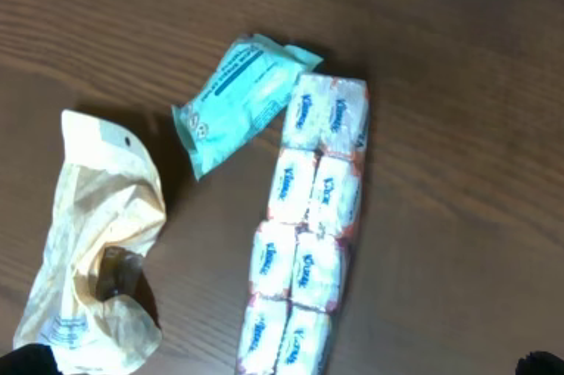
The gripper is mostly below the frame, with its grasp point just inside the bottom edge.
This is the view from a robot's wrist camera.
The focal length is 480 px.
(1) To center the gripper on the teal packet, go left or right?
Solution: To bring the tool in line with the teal packet, nudge it left.
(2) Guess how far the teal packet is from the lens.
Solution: Seen from the camera, the teal packet lies at a depth of 368 millimeters.
